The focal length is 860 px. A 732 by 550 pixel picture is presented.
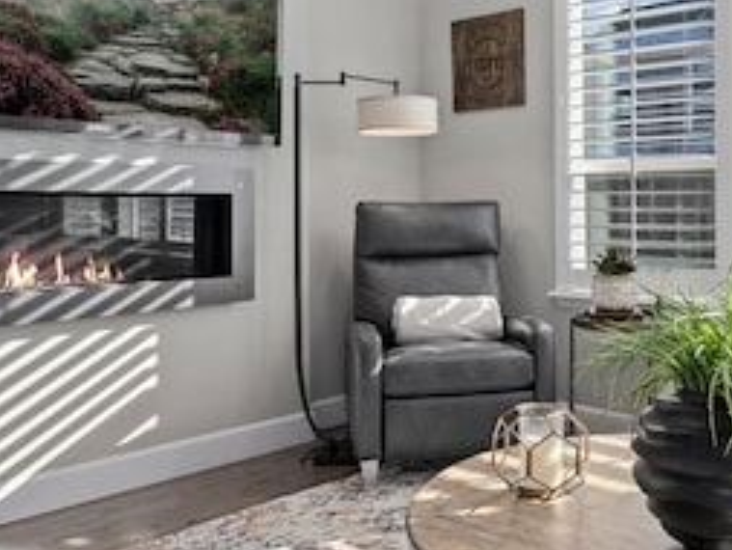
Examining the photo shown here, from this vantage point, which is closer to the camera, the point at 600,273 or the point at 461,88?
the point at 600,273

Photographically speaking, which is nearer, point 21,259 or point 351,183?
point 21,259

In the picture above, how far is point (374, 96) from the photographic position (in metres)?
4.15

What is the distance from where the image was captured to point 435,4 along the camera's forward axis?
4505mm

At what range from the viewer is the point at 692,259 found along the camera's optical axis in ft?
11.4

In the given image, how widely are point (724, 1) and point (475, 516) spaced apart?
2.51 metres

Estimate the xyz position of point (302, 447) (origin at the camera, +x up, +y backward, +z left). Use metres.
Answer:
(-0.75, -4.06, 0.24)

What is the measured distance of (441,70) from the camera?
449 centimetres

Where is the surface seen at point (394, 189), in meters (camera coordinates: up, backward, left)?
(0.45, -4.55, -0.18)

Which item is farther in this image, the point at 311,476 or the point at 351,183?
the point at 351,183

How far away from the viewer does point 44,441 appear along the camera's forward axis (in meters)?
3.41

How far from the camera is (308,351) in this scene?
4.22 metres

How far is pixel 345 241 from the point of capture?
4.33m

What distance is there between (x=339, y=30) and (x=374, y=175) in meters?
0.74

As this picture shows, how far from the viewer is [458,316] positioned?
372cm

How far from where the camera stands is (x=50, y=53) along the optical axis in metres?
3.27

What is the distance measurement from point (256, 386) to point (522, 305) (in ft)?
4.21

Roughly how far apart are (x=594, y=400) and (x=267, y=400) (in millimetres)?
1456

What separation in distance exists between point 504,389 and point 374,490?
0.61 metres

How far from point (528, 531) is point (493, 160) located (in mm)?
2881

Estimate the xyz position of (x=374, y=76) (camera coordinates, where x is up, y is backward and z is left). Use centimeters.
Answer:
(102, -440, -7)
